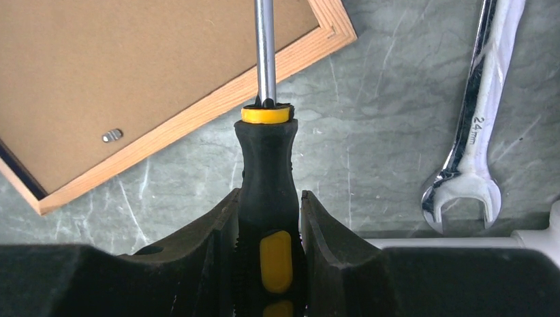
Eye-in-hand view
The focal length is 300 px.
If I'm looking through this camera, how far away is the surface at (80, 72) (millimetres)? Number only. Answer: 224
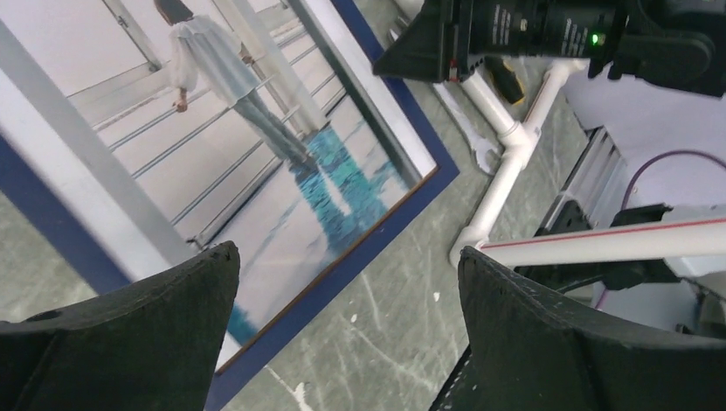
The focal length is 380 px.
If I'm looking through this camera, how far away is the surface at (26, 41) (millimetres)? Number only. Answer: 257
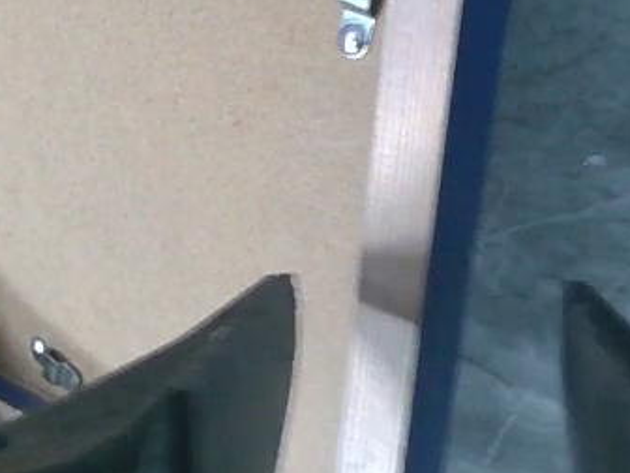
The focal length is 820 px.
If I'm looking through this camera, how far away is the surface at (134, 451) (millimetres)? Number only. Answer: 80
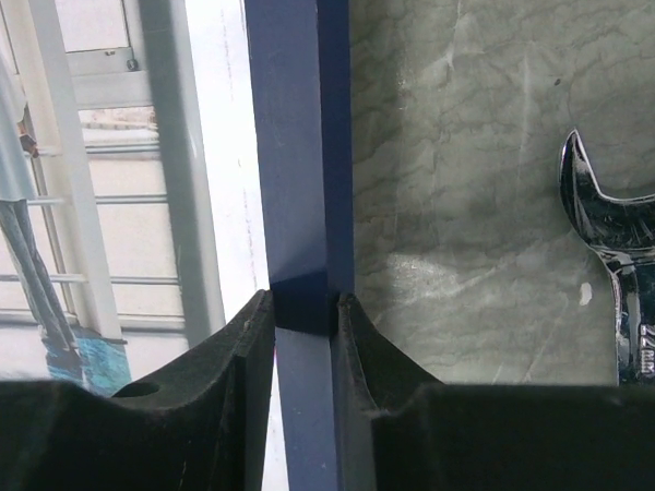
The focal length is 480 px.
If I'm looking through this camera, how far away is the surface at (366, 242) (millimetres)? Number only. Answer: 172
